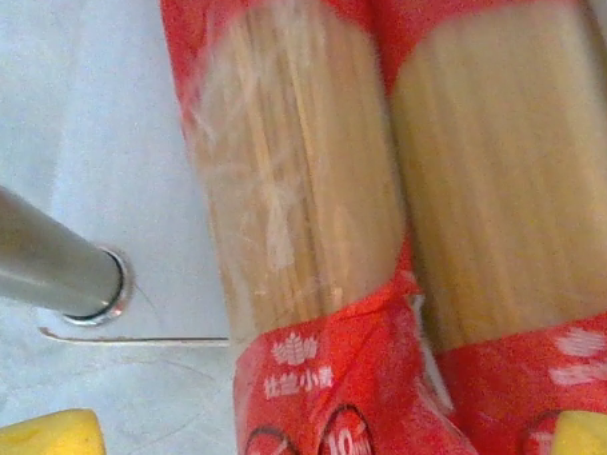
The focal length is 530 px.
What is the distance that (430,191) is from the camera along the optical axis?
0.17 metres

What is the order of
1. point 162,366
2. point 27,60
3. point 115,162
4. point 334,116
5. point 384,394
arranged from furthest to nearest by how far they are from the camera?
point 27,60
point 162,366
point 115,162
point 334,116
point 384,394

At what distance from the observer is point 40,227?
0.467ft

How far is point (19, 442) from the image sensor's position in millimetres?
78

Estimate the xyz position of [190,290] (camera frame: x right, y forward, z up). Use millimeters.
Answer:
(-40, 187, -22)

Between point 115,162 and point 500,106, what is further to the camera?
point 115,162

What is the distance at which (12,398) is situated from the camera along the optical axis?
0.24 metres

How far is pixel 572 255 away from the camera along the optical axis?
0.14 m

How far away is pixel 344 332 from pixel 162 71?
142 mm

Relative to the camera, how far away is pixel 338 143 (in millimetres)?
157

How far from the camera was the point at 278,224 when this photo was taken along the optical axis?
14.9cm

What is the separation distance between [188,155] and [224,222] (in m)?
0.04

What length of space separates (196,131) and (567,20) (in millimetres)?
135

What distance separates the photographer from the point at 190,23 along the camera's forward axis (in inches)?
7.72

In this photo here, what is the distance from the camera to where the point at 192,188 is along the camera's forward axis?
0.654ft

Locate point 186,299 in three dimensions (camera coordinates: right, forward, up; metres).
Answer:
(-0.041, 0.186, -0.026)

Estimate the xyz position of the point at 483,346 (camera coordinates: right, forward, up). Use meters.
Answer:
(0.052, 0.148, -0.034)

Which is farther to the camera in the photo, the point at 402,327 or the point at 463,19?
the point at 463,19

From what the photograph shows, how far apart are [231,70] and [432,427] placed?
126 millimetres

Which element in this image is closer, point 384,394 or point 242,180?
point 384,394

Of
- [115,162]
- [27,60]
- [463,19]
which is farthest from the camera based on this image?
[27,60]

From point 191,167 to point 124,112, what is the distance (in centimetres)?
4.5

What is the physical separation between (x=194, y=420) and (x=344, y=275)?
13.5cm
